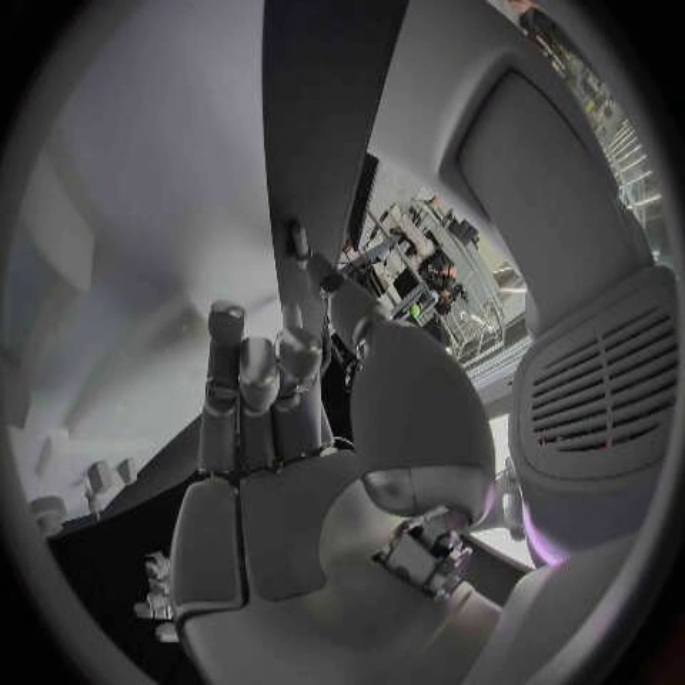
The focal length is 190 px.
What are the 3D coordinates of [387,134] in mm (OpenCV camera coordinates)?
(50, -171, 151)

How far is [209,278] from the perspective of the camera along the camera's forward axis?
8.1cm

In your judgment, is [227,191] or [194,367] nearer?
[227,191]

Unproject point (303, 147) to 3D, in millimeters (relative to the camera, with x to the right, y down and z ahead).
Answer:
(-16, -70, 69)

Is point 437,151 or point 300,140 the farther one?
point 437,151

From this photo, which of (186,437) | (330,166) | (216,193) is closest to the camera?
(216,193)

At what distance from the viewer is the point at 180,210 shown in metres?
0.05

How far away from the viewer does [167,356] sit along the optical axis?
8.8 centimetres

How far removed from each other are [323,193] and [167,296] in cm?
9.4

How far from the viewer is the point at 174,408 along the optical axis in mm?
132

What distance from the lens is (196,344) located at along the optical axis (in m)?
0.10

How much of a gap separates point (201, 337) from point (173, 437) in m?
0.17

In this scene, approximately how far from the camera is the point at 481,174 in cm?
15.5

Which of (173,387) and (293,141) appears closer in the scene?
(293,141)

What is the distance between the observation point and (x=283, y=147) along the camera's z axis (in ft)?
0.21

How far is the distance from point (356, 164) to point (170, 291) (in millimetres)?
114

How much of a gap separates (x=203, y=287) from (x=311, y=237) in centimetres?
7.8

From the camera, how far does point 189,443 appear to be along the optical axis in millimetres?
234

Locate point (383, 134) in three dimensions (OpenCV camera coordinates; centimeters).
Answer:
(4.6, -17.2, 15.3)

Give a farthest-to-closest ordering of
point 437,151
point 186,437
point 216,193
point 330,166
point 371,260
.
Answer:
1. point 371,260
2. point 186,437
3. point 437,151
4. point 330,166
5. point 216,193

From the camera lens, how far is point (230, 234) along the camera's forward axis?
2.88 inches

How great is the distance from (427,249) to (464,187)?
225.8 cm

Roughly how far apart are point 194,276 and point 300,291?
0.366 ft
